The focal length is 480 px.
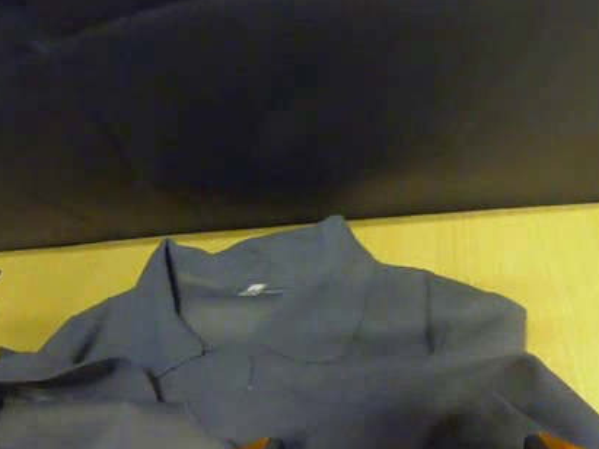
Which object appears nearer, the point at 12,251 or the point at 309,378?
the point at 309,378

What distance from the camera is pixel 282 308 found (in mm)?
348

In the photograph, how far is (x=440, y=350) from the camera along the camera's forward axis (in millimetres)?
262

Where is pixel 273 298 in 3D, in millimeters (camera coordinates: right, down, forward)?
(-21, 64, 360)

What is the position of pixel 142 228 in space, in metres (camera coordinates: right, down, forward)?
(-0.162, 0.002, 0.463)

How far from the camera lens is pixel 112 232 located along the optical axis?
0.482 meters

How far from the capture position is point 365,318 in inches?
12.46

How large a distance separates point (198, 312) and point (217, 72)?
213mm

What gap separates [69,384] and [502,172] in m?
0.372

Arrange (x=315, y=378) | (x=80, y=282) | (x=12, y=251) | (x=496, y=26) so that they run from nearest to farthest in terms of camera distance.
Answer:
(x=496, y=26)
(x=315, y=378)
(x=80, y=282)
(x=12, y=251)

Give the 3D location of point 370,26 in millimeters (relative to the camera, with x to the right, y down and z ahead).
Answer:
(34, -123, 234)

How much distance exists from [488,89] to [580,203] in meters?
0.163

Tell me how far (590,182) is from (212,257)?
32.9 cm

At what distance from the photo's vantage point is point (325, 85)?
0.275 m

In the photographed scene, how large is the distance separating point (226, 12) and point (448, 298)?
240 millimetres

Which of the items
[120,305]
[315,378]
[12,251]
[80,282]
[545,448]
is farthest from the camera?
[12,251]

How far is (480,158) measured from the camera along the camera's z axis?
1.032ft

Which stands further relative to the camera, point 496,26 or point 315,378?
point 315,378

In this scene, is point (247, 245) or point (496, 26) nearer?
point (496, 26)

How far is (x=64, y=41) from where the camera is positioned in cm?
25.1

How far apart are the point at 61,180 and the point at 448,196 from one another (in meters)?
0.340

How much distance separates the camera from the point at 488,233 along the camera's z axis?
1.151 ft

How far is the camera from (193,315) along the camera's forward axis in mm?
373
